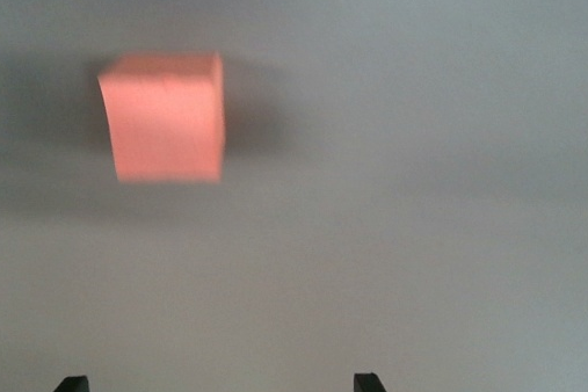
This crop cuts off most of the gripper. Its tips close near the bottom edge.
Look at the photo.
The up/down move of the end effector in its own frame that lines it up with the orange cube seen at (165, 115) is 10.6cm up.
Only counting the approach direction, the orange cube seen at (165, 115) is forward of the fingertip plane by 9.4cm.
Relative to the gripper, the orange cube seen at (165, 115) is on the left.
